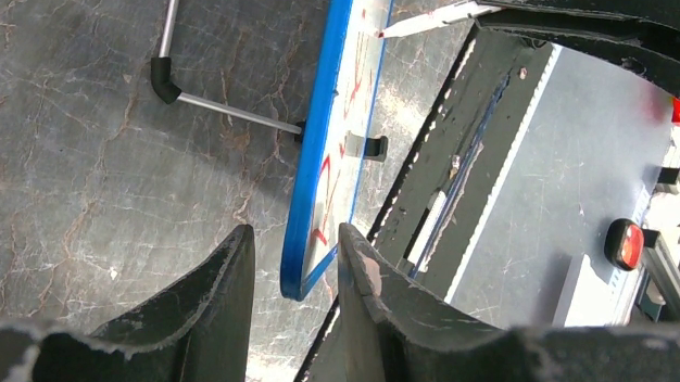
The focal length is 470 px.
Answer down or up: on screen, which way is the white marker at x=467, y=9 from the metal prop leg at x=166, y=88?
Up
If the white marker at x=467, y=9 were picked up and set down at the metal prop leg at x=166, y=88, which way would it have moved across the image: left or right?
Left
